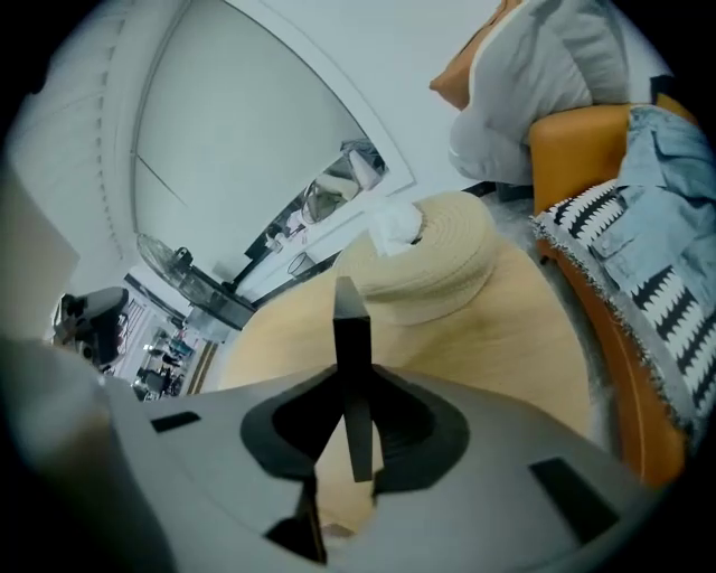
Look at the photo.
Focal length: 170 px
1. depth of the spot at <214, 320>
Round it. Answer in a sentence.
The depth is 180cm.
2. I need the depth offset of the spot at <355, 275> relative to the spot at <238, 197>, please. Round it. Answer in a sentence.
I'd say -99cm.
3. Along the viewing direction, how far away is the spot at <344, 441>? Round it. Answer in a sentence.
Its depth is about 17cm.
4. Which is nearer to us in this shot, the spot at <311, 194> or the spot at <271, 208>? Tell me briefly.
The spot at <311, 194>, by the look of it.
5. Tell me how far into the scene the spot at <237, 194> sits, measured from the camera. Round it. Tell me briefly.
Estimated at 119cm.
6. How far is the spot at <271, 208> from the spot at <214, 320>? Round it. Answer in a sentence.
They're about 167cm apart.
